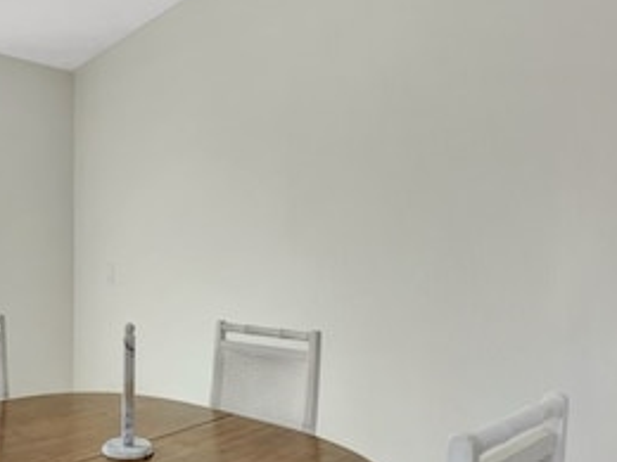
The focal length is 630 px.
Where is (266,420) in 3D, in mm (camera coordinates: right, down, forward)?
(-168, 678, 2259)

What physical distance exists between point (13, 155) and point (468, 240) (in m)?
2.37

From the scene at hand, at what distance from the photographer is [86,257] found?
11.8 ft

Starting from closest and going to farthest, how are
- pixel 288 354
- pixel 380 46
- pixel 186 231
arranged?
pixel 288 354 < pixel 380 46 < pixel 186 231

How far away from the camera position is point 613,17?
2318 mm

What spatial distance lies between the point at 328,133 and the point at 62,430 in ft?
5.41

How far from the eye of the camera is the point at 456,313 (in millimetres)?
2542

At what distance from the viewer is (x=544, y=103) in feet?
7.92

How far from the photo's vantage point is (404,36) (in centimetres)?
265

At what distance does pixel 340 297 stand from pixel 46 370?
1.86 meters

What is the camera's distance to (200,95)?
3.16 metres

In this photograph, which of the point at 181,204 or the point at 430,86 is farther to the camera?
the point at 181,204

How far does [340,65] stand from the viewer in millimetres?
2780

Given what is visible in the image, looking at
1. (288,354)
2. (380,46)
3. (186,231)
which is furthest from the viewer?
(186,231)

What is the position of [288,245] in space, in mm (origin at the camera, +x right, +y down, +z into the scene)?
(-120, 67, 2892)

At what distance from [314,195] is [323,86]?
1.54 feet

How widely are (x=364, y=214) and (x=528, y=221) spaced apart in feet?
1.96

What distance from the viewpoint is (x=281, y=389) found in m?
2.26

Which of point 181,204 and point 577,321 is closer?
point 577,321

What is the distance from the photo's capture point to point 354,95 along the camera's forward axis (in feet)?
9.01

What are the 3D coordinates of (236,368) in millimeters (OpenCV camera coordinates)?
(-288, 515, 2342)

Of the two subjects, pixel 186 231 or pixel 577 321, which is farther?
pixel 186 231

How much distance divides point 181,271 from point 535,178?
1662 mm
